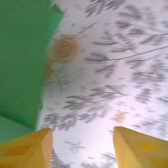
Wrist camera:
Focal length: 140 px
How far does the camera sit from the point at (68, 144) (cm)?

15.9

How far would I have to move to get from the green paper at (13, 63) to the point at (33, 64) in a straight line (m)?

0.024

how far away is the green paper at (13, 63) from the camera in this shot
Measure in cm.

15.3

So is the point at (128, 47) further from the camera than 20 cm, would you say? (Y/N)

N.

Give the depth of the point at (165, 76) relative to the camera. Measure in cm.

14.8

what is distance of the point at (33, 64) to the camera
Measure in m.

0.152

